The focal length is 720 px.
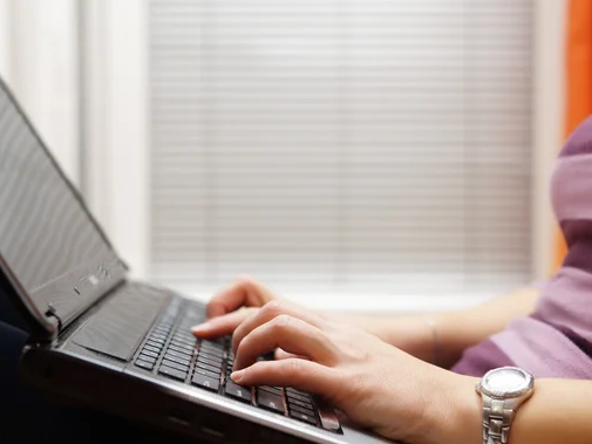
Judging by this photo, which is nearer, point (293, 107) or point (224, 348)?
point (224, 348)

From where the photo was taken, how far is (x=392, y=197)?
182 centimetres

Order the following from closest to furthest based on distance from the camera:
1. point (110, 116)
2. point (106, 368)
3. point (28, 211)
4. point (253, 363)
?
point (106, 368) < point (253, 363) < point (28, 211) < point (110, 116)

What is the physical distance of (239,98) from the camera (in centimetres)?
181

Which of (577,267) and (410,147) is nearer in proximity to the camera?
(577,267)

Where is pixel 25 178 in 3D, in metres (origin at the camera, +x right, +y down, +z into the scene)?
(-0.29, -0.05, 0.76)

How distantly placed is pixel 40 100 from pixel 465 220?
1054 mm

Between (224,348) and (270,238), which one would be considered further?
(270,238)

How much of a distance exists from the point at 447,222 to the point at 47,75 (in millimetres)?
1011

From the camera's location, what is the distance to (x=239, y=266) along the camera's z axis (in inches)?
72.3

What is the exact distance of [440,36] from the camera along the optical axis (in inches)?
70.8

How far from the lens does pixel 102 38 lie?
5.56 ft

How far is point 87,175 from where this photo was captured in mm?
1707

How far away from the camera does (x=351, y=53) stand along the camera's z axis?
1795 mm

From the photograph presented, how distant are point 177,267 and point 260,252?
22cm

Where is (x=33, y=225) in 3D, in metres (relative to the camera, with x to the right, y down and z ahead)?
(-0.25, 0.00, 0.69)

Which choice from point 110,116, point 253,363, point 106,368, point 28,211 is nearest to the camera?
point 106,368

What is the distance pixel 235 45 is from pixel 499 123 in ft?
2.29

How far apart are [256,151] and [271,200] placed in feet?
0.43

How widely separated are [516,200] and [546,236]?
5.2 inches

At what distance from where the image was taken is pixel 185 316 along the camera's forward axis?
2.82 feet

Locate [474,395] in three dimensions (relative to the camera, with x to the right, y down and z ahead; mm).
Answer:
(140, 136, 566)

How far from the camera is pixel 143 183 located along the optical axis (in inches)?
68.6
